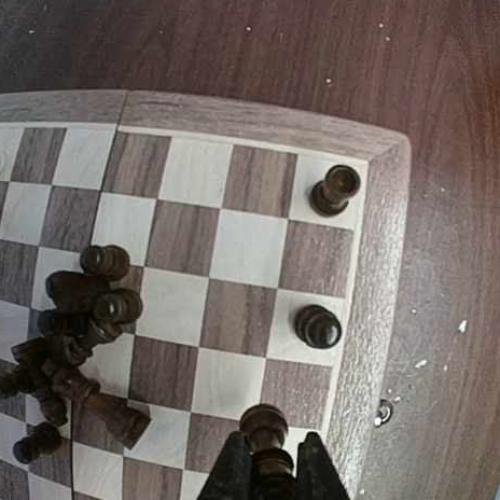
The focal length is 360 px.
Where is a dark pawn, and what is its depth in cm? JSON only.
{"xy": [317, 325], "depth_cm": 11.6}
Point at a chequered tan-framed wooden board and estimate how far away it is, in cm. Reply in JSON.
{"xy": [192, 182], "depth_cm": 15.7}
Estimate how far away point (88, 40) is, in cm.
18.8
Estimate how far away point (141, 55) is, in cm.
18.8
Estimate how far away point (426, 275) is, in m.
0.18
